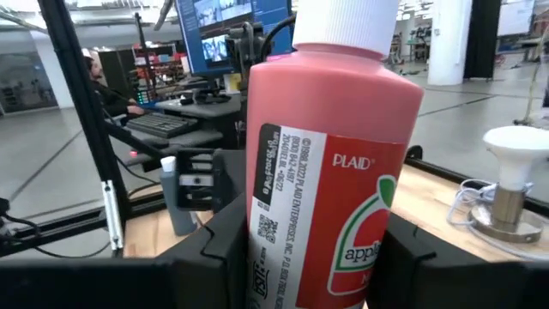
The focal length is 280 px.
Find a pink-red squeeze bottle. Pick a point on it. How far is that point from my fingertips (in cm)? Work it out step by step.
Where the fingertips would meet: at (301, 203), depth ≈ 10.9 cm
Pink-red squeeze bottle: at (334, 106), depth ≈ 6.5 cm
Ahead = object depth - fingertip depth = 6.5 - 10.9 = -4.4 cm
Right of the fingertips ≈ 0.3 cm
Down from the fingertips ≈ -3.0 cm
Straight-line distance = sqrt(ahead^2 + right^2 + down^2) = sqrt((-4.4)^2 + 0.3^2 + (-3.0)^2) = 5.3 cm
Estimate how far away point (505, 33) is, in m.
5.118
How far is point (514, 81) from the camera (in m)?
5.338
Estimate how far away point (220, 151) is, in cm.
24.3
